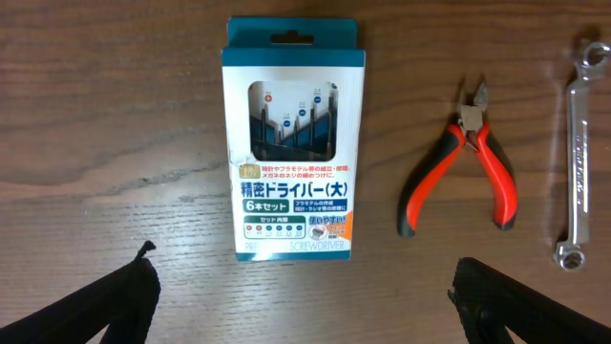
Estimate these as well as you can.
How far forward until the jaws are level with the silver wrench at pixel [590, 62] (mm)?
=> About 121 millimeters.
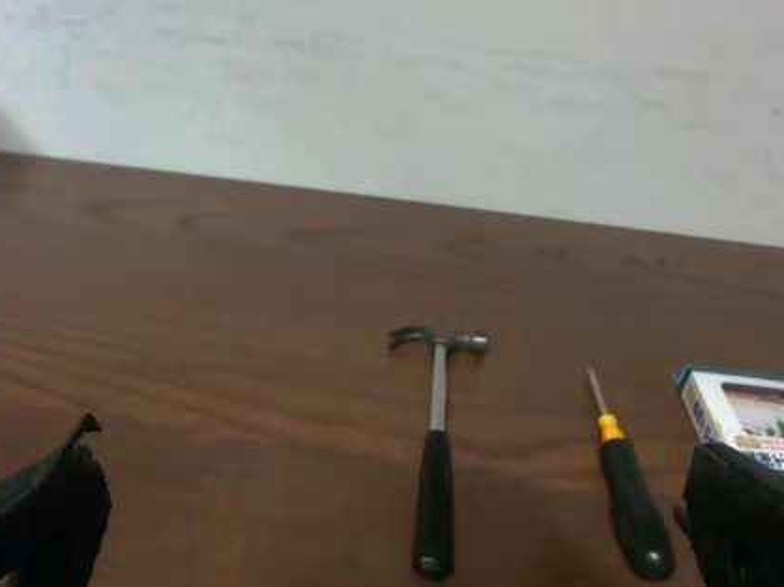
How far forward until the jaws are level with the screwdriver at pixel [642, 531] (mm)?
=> About 135 millimeters.
